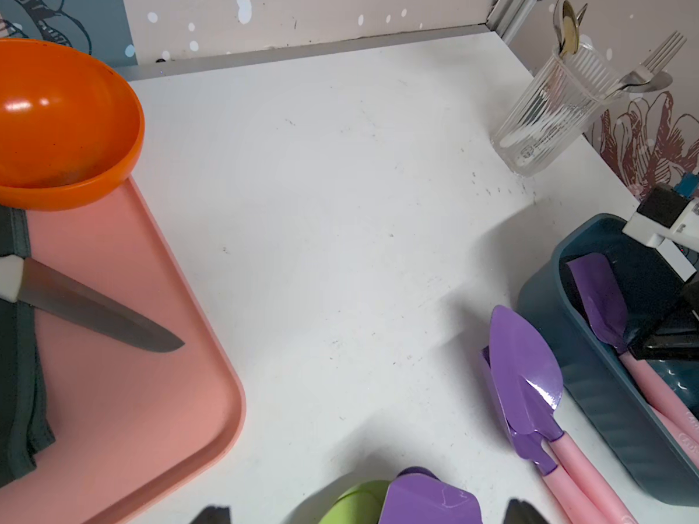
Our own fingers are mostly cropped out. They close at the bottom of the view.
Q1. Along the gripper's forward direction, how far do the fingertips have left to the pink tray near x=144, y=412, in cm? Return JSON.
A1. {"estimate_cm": 11.8}

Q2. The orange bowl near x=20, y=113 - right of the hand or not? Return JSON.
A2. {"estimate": false}

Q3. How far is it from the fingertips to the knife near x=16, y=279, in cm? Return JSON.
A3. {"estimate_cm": 25.3}

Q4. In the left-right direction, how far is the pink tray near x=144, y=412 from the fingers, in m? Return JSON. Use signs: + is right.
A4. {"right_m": -0.134}

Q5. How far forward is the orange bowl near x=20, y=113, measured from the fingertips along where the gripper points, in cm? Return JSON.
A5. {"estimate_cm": 21.3}

